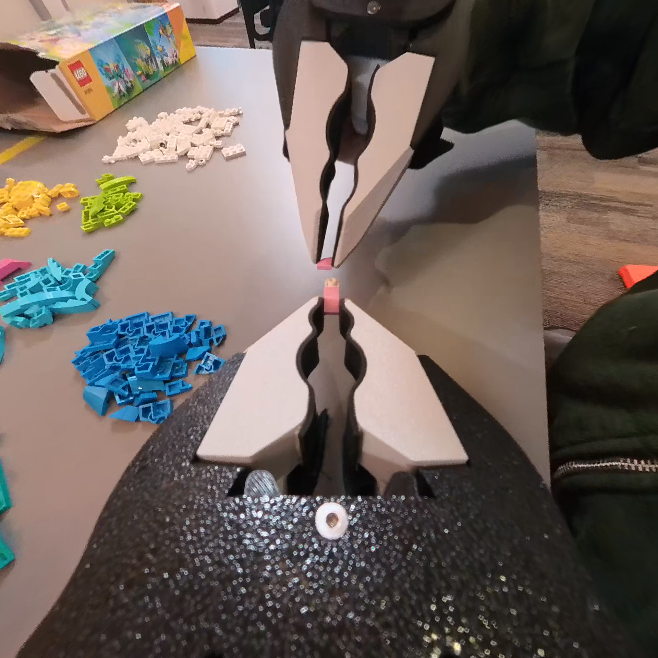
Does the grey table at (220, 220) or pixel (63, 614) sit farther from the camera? grey table at (220, 220)
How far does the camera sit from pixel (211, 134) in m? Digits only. 0.329
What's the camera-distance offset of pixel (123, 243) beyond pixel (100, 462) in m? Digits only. 0.093
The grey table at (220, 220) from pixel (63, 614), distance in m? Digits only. 0.261
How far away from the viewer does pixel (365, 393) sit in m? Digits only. 0.080
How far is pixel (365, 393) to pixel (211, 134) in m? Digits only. 0.383
